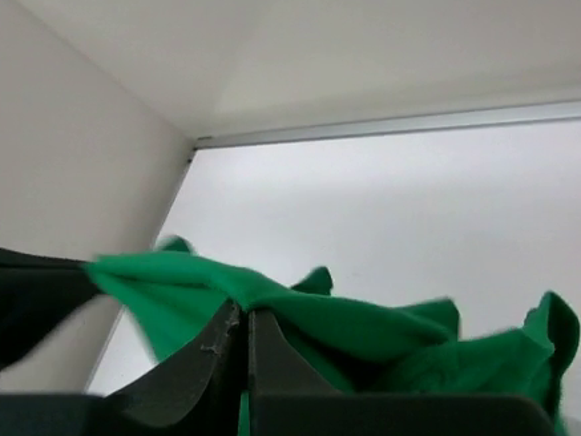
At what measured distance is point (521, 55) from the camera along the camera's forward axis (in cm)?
57.8

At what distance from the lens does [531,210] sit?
0.57m

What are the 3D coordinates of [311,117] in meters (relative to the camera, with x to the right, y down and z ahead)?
(0.033, -0.161, 0.849)

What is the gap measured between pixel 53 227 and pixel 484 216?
707 mm

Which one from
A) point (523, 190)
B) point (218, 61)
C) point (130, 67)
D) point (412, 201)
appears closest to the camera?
point (523, 190)

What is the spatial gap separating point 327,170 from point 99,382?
0.54 metres

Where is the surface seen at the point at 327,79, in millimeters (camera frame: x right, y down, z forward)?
(51, -193, 737)

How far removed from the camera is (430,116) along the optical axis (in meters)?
0.73

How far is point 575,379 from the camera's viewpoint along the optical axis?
468 millimetres

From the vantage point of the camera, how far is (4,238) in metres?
0.84

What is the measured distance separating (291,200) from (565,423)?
47.6 centimetres

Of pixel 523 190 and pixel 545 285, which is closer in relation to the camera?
pixel 545 285

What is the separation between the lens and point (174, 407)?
6.9 centimetres

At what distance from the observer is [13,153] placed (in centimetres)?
84.9

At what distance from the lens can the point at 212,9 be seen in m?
0.68

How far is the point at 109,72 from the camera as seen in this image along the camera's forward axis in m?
0.95

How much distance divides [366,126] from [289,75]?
0.454 feet

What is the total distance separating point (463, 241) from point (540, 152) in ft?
0.43

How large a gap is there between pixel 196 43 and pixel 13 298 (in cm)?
58.1

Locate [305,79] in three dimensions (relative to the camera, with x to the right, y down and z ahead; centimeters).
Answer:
(2.0, -19.9, 75.8)

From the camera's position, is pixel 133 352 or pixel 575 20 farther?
pixel 133 352

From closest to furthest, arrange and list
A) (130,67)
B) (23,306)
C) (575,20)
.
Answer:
(23,306)
(575,20)
(130,67)

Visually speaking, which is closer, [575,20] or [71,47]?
[575,20]
